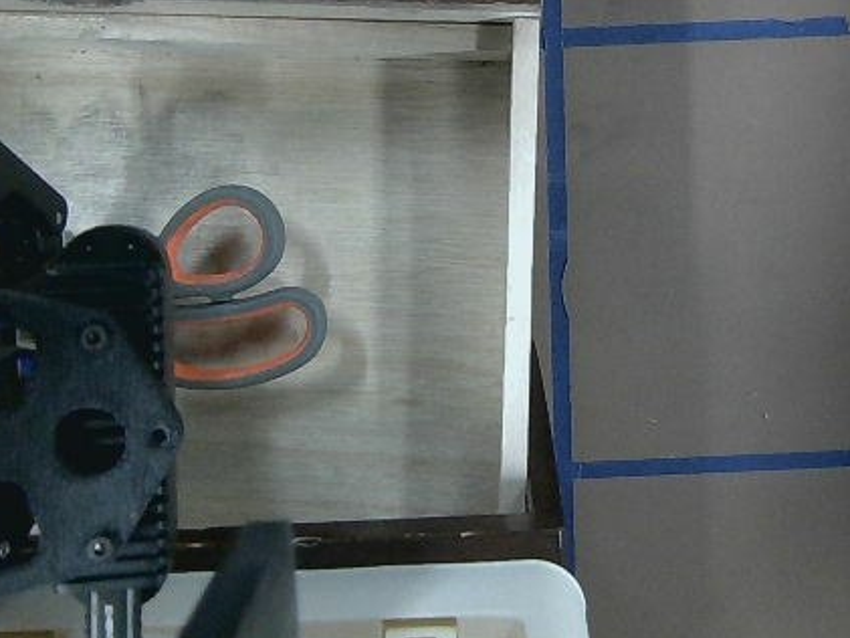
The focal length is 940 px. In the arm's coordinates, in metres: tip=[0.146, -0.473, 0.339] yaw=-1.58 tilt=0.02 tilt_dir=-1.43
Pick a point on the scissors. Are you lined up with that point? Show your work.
Scissors: at (208, 297)
Where the gripper would land: (532, 308)
Offset right in the image ≈ -0.128 m
Offset up in the image ≈ -0.002 m
Image right, in the arm's axes = (cos(yaw), sin(yaw)) = (cos(-1.58), sin(-1.58)) = (-0.009, -1.000)
Image up, in the arm's axes = (-sin(yaw), cos(yaw)) = (1.000, -0.009)
Move = offset right × image right + offset up × image up = -0.128 × (-0.009, -1.000) + (-0.002) × (1.000, -0.009) = (-0.001, 0.128) m
Goal = tip + move = (0.146, -0.473) + (-0.001, 0.128) = (0.145, -0.345) m
Length of the move = √((-0.001)² + 0.128²) = 0.128 m
Lined up (within 0.02 m)? 0.128 ≥ 0.02, so no
